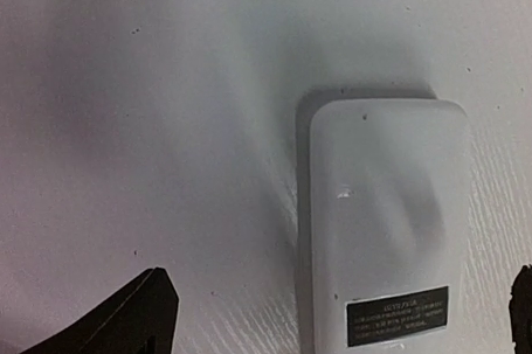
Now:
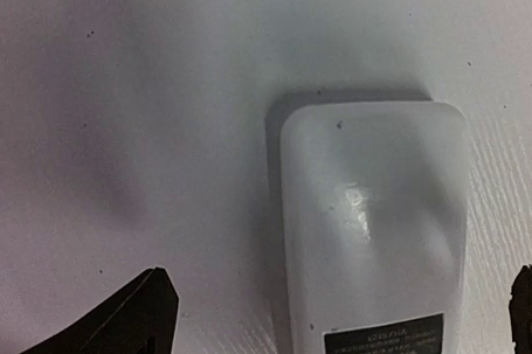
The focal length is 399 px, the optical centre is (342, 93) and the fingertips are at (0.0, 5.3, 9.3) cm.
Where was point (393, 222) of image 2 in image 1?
[406, 203]
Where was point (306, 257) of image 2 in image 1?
[333, 233]
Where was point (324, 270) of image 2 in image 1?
[348, 245]
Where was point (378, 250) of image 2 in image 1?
[394, 228]
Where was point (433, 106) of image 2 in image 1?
[439, 104]
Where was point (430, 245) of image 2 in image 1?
[437, 225]
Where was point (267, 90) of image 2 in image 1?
[297, 88]
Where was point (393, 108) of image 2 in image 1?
[406, 104]
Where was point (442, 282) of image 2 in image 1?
[447, 257]
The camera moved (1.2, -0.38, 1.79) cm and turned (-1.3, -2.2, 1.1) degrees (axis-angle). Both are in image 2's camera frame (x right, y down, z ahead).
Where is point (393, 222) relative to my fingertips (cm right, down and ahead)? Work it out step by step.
In image 1: (406, 203)
Lens distortion: small
Corrected for the turn = (406, 203) rotated by (1.3, 2.2, -1.1) degrees = (423, 193)
Shift in x = 423 - 393 = 30 px
Pixels from centre = 423 - 342 = 81 px
Depth = (focal length * move right - pixels from centre * move ahead) / shift = (399 * 1.2 - 81 * 1.79) / 30 = (478.8 - 144.99) / 30 = 333.81 / 30 = 11.1 cm
Right of the camera = (x - centre x) * depth / focal length = (393 - 342) * 11.1 / 399 = 1.4 cm
Down from the camera = (y - centre y) * depth / focal length = (222 - 93) * 11.1 / 399 = 3.6 cm
From the fingertips = (right, down, depth) - fingertips = (1.4, 3.6, 11.1) - (0.0, 5.3, 9.3) = (1.4, -1.7, 1.8) cm
Between the fingers? no
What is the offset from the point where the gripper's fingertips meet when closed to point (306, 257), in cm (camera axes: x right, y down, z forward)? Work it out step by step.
In image 1: (333, 233)
Lens distortion: noticeable, but triangulation still works here
Corrected for the turn = (333, 233) rotated by (1.3, 2.2, -1.1) degrees = (351, 223)
Shift in x = 351 - 306 = 45 px
Pixels from centre = 351 - 342 = 9 px
Depth = (focal length * move right - pixels from centre * move ahead) / shift = (399 * 1.2 - 9 * 1.79) / 45 = (478.8 - 16.11) / 45 = 462.69 / 45 = 10.3 cm
Right of the camera ~ -1.0 cm
Down from the camera ~ 4.5 cm
From the fingertips = (right, down, depth) - fingertips = (-1.0, 4.5, 10.3) - (0.0, 5.3, 9.3) = (-1.0, -0.8, 1.0) cm
Between the fingers? maybe
